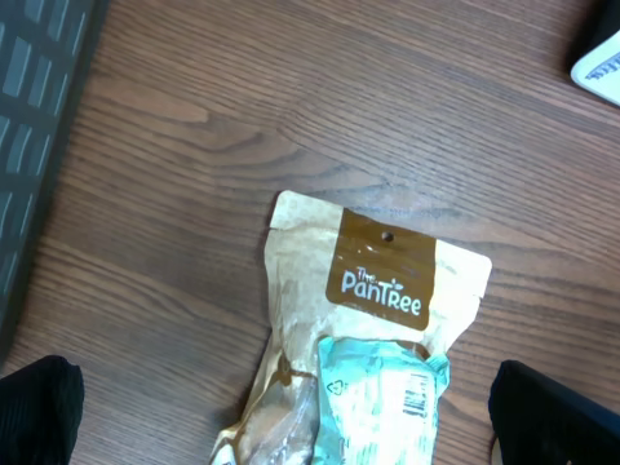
How far does the hand have to reach forward to get level with the brown snack bag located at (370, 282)? Reply in plain English. Answer: Approximately 0.148 m.
How far back from the lens is the barcode located at (415, 398)? Reply in plain English. Answer: It's about 0.236 m away.
Relative to the TCP, is the barcode located at (415, 398) off to the right? Reply YES or NO. Answer: YES
Tell me whether the brown snack bag sits left of the fingers. Reply YES or NO. Answer: NO
